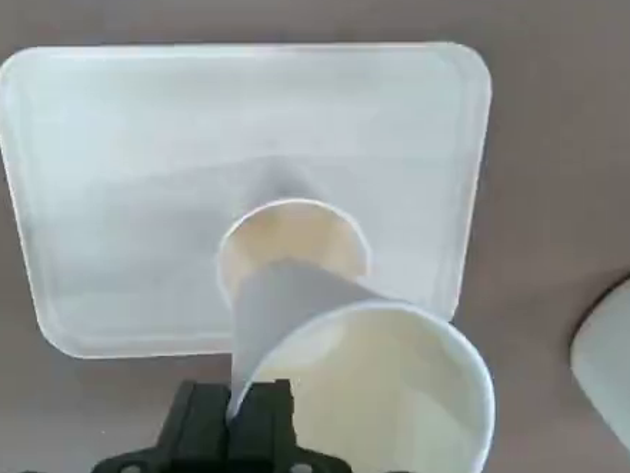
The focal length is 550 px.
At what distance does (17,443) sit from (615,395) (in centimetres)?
45.4

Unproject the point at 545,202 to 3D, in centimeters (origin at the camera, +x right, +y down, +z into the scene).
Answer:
(16.1, -2.4, 40.2)

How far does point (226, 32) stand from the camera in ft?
1.065

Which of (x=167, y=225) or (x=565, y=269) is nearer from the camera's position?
(x=167, y=225)

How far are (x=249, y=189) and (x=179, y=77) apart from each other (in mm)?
83

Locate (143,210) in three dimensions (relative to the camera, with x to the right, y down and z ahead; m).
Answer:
(-0.114, -0.017, 0.358)

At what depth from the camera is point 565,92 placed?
1.215 ft

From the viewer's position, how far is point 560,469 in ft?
1.710

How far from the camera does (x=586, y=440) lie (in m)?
0.510

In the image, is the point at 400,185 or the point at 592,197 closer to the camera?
the point at 400,185

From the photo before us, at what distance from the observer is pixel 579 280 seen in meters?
0.435

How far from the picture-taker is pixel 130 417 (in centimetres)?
43.1

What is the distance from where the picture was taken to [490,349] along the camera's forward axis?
452 millimetres

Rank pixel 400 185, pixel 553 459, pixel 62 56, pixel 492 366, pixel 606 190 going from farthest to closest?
1. pixel 553 459
2. pixel 492 366
3. pixel 606 190
4. pixel 400 185
5. pixel 62 56

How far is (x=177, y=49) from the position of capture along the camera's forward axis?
12.66 inches

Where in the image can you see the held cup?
(352, 359)

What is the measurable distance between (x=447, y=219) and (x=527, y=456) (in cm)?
25.8

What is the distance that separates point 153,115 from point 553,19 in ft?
0.831
